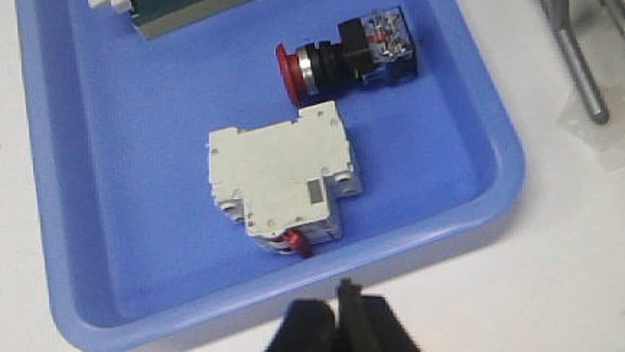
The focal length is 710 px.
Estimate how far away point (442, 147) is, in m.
0.392
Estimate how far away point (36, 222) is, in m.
0.433
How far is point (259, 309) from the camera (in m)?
0.380
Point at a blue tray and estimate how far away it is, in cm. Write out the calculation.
Pixel: (147, 263)
Edge pixels: (31, 127), (474, 45)
Span in pixels = sqrt((474 - 31)^2 + (127 - 45)^2) = 451 px
Actual span ≈ 26.3 cm
Depth = focal length * actual span / span in pixels = 710 * 26.3 / 451 = 41.4 cm
